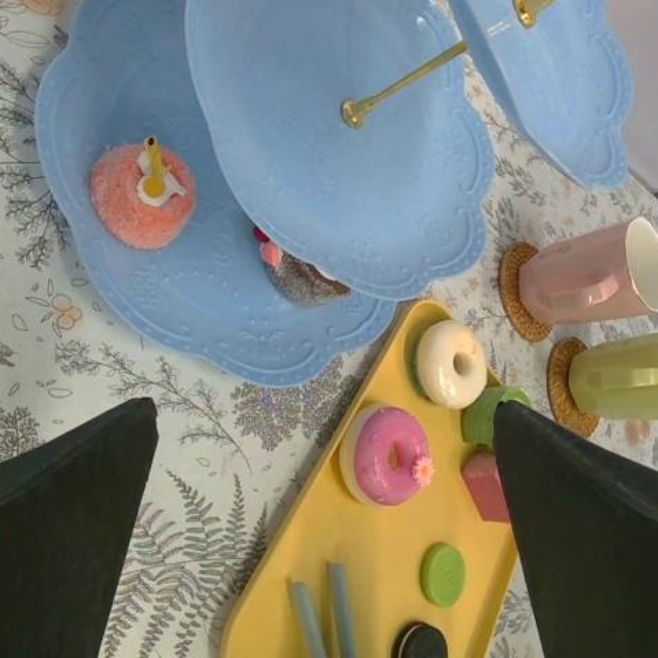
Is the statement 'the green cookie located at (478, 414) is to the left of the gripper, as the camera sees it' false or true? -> False.
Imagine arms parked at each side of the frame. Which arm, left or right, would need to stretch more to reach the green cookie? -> Left.
